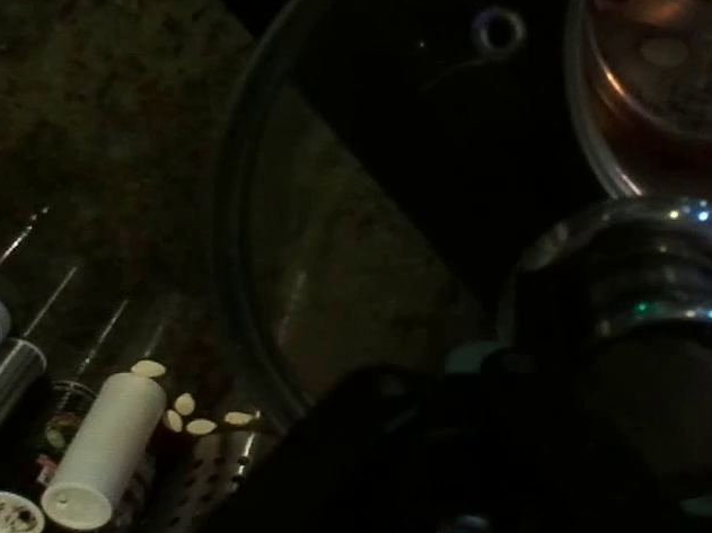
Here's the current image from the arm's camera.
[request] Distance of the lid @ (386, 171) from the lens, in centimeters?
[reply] It's roughly 45.2 cm from the lens.
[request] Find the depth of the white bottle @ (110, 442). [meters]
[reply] Roughly 0.529 m from the viewpoint.
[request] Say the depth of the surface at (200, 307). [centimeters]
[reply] 53.1 cm from the camera.
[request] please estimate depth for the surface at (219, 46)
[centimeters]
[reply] It's about 43.5 cm away.
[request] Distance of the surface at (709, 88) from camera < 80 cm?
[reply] Yep.
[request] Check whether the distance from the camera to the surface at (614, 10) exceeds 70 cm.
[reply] Nope.
